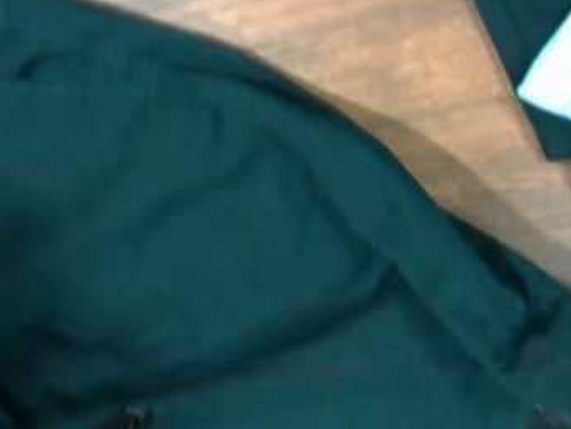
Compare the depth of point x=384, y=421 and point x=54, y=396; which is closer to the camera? That's point x=384, y=421.
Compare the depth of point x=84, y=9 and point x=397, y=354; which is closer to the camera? That's point x=397, y=354.
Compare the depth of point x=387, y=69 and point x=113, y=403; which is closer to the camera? That's point x=387, y=69.
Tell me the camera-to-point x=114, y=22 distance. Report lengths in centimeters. The camera is 35.8 centimetres from point x=114, y=22.
